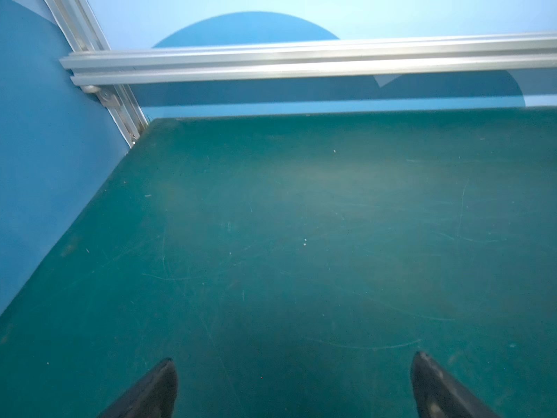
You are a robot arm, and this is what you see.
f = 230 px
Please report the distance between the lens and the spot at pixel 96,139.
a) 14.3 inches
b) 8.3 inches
a
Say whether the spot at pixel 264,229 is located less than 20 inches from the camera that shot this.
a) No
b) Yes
b
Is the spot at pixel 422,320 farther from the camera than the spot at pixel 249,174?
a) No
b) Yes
a
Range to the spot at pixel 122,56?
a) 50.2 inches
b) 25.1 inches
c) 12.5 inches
c
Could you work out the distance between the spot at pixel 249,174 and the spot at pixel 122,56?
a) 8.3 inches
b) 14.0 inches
a
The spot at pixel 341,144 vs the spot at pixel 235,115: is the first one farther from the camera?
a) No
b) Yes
a
